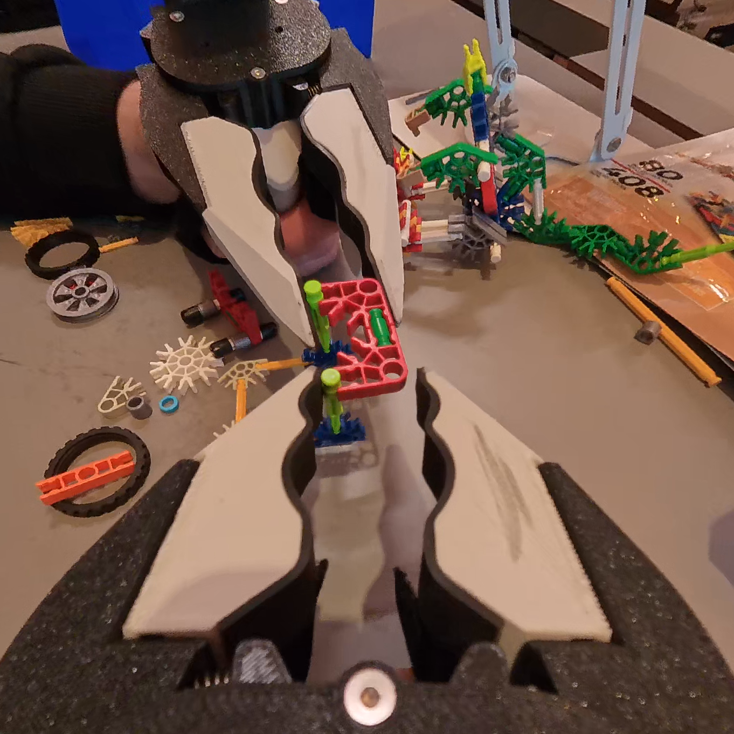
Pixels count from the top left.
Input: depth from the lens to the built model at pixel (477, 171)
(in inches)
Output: Looks like 9.1in.
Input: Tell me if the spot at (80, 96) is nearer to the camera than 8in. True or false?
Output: False.
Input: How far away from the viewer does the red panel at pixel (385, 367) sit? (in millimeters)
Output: Around 140mm.
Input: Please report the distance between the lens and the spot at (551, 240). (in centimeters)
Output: Approximately 29.8cm.
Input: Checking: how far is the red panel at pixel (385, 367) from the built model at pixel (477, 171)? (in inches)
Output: About 5.6in apart.
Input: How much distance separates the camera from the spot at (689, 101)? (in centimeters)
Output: Roughly 43.0cm from the viewpoint.
